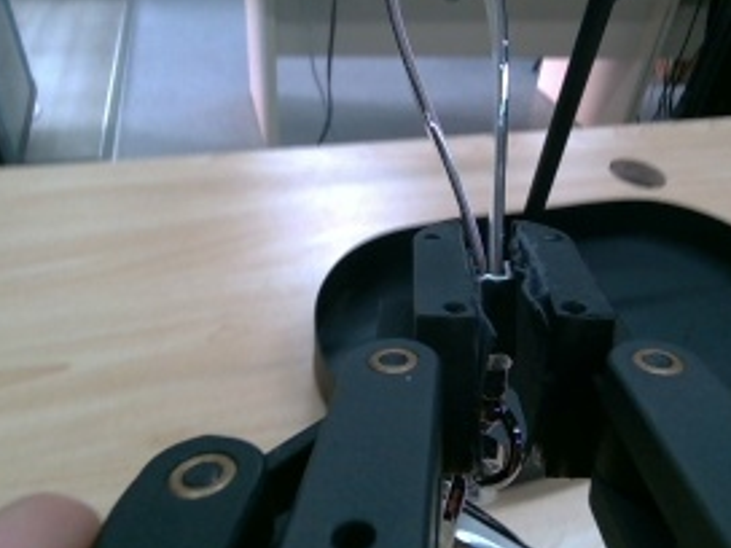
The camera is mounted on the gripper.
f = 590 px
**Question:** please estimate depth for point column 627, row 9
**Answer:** Depth: 65.5 inches.

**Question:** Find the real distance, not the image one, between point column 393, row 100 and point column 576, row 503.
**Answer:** ~75.5 inches

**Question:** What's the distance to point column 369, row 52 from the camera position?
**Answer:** I'd say 60.3 inches.

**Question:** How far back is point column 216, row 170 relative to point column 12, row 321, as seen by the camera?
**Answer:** Around 4.8 inches, I think.

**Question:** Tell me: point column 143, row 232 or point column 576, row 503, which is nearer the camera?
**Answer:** I'd say point column 576, row 503.

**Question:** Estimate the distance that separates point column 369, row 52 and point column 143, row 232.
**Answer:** Around 51.0 inches, point to point.

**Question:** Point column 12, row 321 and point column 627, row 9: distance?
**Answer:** 73.0 inches

